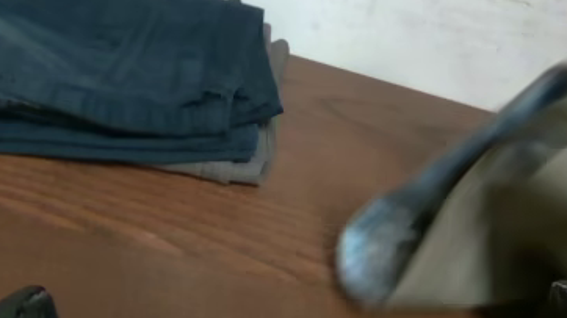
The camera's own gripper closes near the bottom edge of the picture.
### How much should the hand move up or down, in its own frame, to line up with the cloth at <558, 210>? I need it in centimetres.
down 8.6 centimetres

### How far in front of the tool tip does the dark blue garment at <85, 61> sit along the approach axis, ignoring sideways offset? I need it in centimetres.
about 29.4 centimetres

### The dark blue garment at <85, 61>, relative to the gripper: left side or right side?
left

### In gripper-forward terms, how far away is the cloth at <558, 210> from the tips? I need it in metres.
about 0.156 metres

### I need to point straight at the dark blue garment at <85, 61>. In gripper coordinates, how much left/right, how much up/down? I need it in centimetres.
left 16.1 centimetres, then down 4.9 centimetres

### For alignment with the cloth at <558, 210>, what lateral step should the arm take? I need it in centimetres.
right 13.9 centimetres

